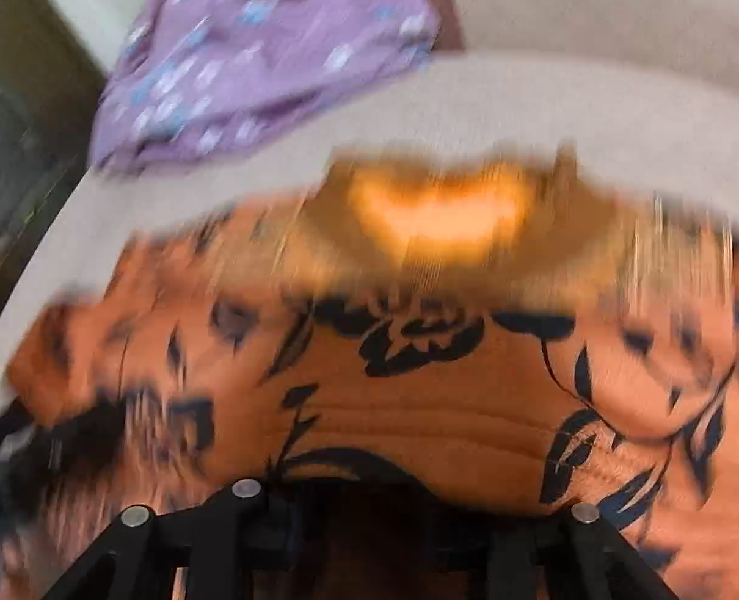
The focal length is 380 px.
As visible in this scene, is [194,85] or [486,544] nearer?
[486,544]

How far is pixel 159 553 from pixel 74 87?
1.122 meters

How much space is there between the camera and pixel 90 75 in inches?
26.17

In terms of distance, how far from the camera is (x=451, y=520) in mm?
70

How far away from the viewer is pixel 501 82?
26.8cm

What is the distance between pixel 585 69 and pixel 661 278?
0.857 ft

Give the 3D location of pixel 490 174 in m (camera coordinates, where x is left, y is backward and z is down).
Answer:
(-0.063, -0.183, -0.066)

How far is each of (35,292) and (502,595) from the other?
529 mm

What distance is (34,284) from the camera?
347 millimetres

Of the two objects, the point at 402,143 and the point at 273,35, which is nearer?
the point at 402,143

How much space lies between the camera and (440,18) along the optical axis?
313mm

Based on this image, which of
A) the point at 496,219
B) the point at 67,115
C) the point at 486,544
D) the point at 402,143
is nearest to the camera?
the point at 486,544

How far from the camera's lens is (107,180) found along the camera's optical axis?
1.378ft

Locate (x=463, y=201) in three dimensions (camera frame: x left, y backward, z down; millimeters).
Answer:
(-47, -180, -49)

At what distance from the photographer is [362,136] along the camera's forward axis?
263 millimetres

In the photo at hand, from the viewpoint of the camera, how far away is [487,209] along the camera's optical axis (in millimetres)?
173

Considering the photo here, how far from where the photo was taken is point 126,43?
486 millimetres

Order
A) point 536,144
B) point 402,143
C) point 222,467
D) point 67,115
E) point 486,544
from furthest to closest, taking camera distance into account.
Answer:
point 67,115, point 402,143, point 536,144, point 222,467, point 486,544

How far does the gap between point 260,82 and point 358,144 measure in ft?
0.427

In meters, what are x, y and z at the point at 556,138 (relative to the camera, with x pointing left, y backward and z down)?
(-0.122, -0.208, -0.106)

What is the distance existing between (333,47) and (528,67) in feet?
0.601

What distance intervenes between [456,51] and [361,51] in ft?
0.371

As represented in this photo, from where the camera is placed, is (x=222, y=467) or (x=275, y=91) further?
(x=275, y=91)
